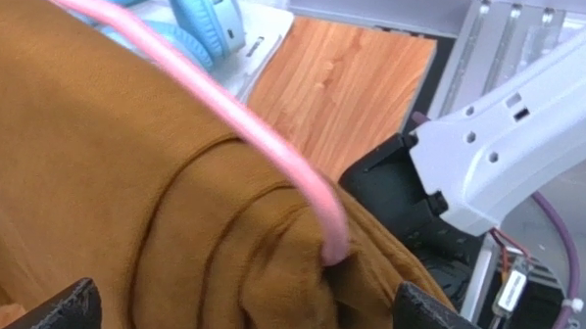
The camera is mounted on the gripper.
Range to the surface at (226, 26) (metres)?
approx. 0.595 m
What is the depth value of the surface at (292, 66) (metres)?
approx. 0.664 m
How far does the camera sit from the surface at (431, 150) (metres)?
approx. 0.382 m
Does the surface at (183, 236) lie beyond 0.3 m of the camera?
no
